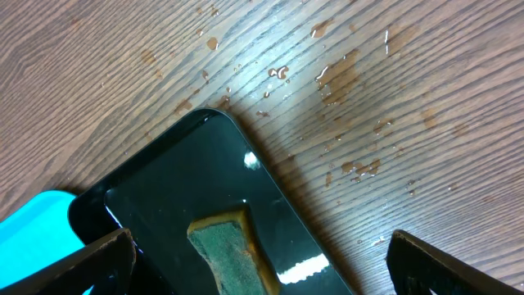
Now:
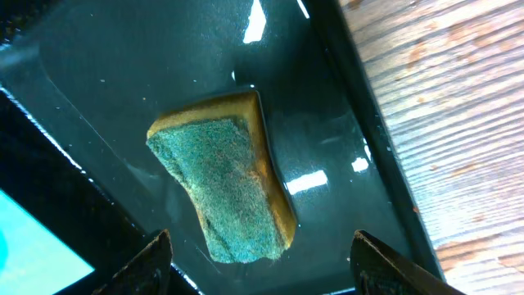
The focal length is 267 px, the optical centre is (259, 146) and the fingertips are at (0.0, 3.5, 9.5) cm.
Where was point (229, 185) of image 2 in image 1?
[233, 259]
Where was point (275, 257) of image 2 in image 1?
out of view
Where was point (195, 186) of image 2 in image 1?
[213, 261]
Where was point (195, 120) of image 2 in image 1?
[212, 223]
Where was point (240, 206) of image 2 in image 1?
[240, 272]
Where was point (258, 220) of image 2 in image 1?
[252, 282]
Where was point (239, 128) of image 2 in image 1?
[235, 227]
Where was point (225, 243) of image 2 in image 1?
out of view
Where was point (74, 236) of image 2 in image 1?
out of view
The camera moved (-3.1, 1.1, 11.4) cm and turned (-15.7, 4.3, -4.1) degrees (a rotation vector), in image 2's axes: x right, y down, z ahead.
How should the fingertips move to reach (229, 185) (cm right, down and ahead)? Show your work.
In image 1: (233, 259)
Lens distortion: small
Corrected for the turn = (233, 259) rotated by (15.7, -4.3, 4.1) degrees = (210, 178)
Parallax in x = 210 - 229 = -19 px
Pixels from centre = 210 - 259 = -49 px
Depth = (focal length * move right - pixels from centre * move ahead) / parallax = (267 * (-3.1) - (-49) * 11.4) / (-19) = (-827.7 - (-558.6)) / (-19) = -269.1 / (-19) = 14.2 cm
Right of the camera = (x - centre x) * depth / focal length = (229 - 259) * 14.2 / 267 = -1.6 cm
Down from the camera = (y - centre y) * depth / focal length = (185 - 146) * 14.2 / 267 = 2.1 cm
Offset = (right, down, depth) - fingertips = (-1.6, 2.1, 14.2) - (0.0, 3.5, 9.5) = (-1.6, -1.4, 4.7) cm
Between the fingers? no
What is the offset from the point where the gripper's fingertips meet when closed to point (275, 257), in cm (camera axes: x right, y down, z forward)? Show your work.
In image 1: out of view, so can't triangulate
Depth by eye ≈ 16.0 cm
Right of the camera = (x - centre x) * depth / focal length = (275 - 259) * 16.0 / 267 = 1.0 cm
Down from the camera = (y - centre y) * depth / focal length = (257 - 146) * 16.0 / 267 = 6.7 cm
Offset = (right, down, depth) - fingertips = (1.0, 6.7, 16.0) - (0.0, 3.5, 9.5) = (1.0, 3.2, 6.5) cm
Between the fingers? no
